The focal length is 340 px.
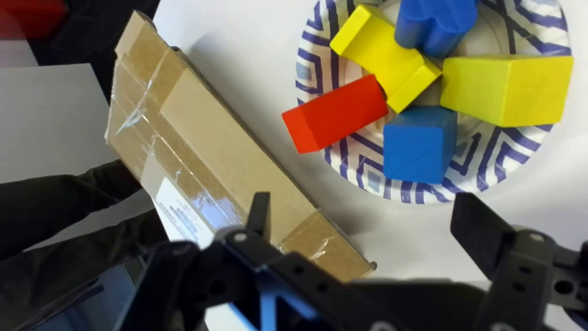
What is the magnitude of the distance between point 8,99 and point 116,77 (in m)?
1.399

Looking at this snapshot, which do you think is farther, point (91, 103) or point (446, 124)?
point (91, 103)

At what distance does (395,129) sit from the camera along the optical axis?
170 mm

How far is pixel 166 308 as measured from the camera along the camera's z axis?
83 millimetres

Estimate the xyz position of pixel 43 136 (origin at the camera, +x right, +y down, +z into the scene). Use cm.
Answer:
(-101.1, -11.8, 134.8)

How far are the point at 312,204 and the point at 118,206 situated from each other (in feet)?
4.701

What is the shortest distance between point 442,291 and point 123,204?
157.5 centimetres

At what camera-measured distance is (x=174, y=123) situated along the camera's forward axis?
10.27 inches

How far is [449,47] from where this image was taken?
17.5 cm

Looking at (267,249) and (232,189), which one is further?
(232,189)

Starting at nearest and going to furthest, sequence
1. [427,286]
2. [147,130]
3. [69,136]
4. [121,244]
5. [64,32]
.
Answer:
[427,286], [147,130], [121,244], [69,136], [64,32]

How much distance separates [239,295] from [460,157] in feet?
0.523

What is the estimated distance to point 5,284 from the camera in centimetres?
79.9

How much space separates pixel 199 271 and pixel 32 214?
108.1 centimetres

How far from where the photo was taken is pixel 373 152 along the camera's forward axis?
228 mm

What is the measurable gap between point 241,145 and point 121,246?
1.016 meters

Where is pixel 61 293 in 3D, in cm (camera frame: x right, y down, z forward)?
(-61.8, 33.4, 88.6)

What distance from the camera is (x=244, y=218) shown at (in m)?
0.260

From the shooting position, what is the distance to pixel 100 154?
4.934 ft

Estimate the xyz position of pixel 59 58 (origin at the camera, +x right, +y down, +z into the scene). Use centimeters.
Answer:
(-127.3, -57.8, 181.3)

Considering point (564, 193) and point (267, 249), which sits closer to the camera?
point (267, 249)

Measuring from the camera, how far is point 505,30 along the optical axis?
0.179m

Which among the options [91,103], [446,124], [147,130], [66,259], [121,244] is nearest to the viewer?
[446,124]
